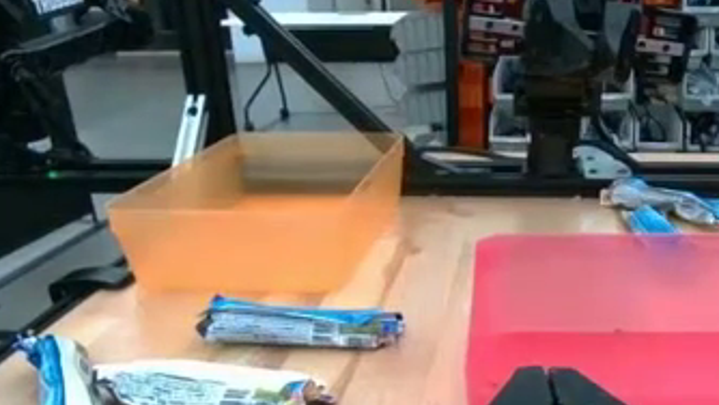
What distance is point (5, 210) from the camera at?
Around 309.0 centimetres.
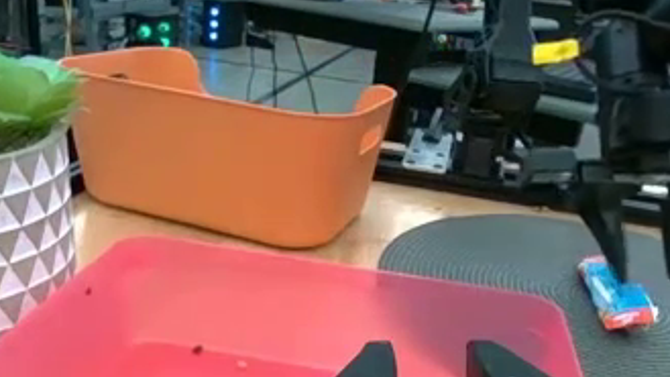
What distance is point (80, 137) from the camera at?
Around 58.1 centimetres.
